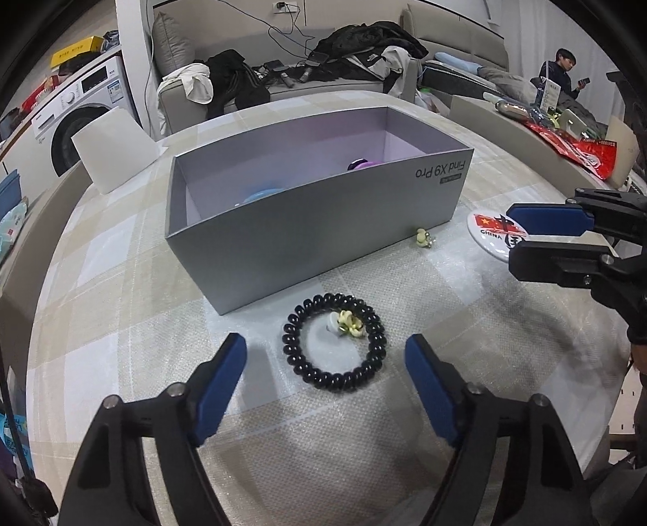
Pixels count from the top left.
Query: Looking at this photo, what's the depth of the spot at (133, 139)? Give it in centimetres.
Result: about 26.6 cm
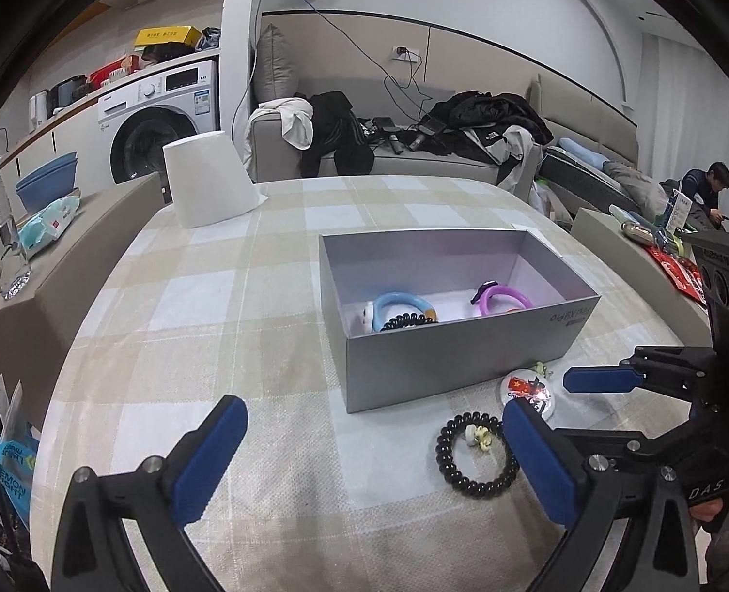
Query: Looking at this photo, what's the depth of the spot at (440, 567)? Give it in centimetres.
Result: about 9.2 cm
